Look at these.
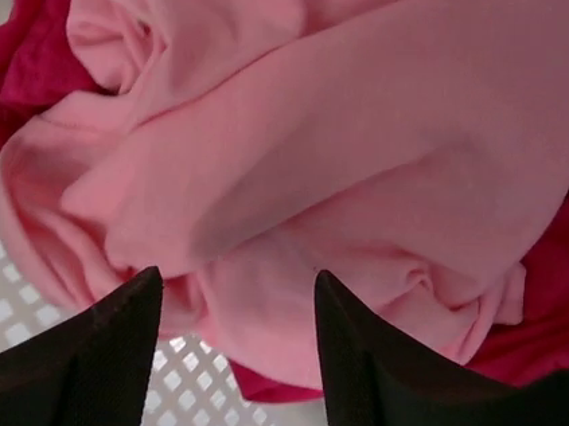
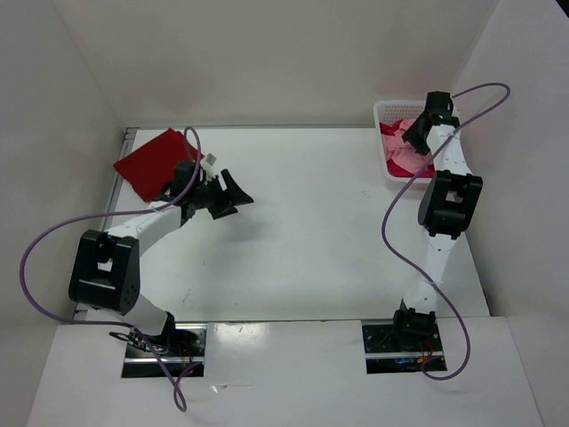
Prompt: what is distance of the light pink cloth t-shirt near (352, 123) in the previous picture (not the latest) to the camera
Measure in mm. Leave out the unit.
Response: 150

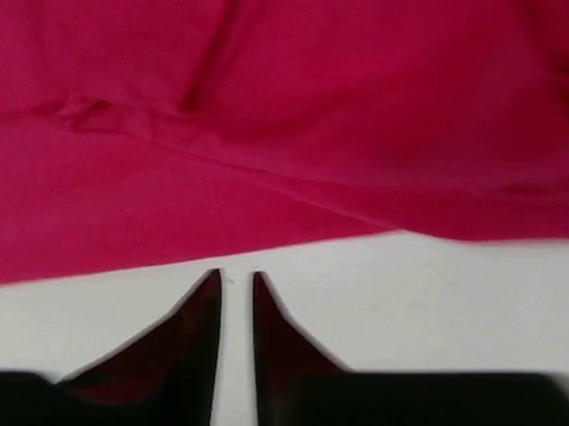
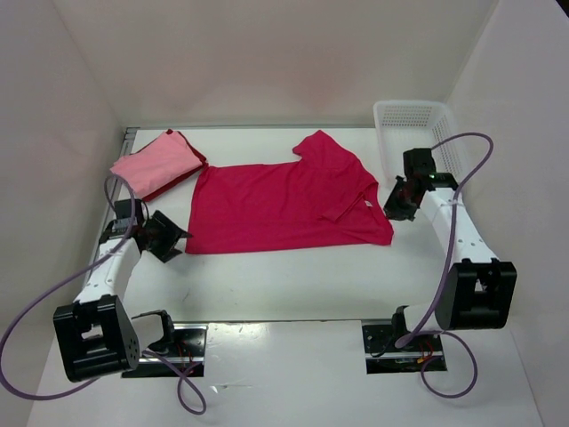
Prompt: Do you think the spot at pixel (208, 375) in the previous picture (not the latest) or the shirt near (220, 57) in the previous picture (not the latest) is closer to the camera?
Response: spot at pixel (208, 375) in the previous picture (not the latest)

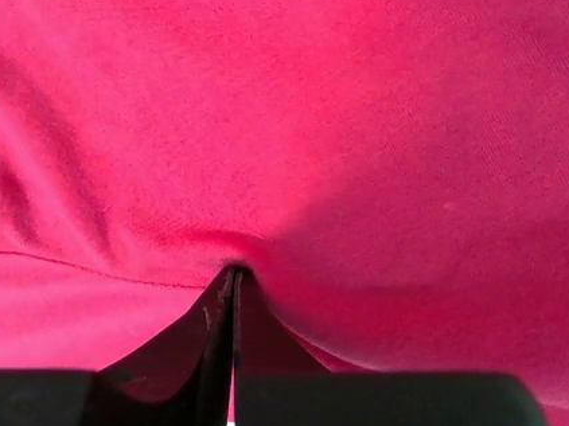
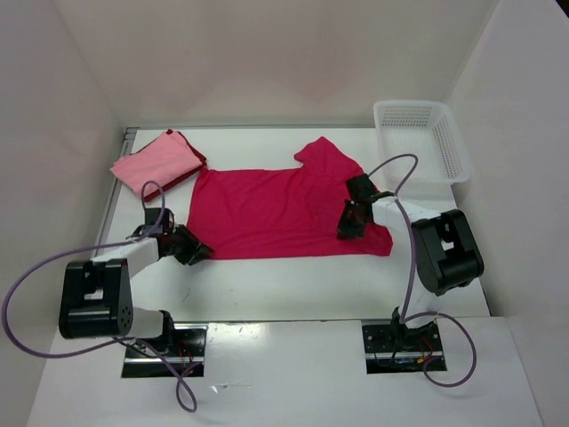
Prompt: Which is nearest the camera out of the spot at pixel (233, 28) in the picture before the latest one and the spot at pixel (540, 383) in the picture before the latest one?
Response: spot at pixel (233, 28) in the picture before the latest one

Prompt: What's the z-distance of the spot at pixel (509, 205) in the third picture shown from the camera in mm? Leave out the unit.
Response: 202

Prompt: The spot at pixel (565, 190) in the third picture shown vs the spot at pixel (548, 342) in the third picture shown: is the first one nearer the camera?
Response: yes

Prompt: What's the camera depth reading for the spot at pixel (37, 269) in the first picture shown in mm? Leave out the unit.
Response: 185

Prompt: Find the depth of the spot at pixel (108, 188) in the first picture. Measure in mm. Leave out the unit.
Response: 177

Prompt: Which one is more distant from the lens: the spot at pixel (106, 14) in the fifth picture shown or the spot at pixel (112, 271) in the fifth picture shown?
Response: spot at pixel (112, 271) in the fifth picture shown

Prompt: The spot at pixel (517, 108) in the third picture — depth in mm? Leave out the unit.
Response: 188

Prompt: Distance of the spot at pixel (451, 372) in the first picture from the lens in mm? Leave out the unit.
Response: 81

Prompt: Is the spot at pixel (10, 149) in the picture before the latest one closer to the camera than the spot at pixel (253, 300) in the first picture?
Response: yes

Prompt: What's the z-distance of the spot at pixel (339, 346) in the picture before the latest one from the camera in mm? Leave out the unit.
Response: 146

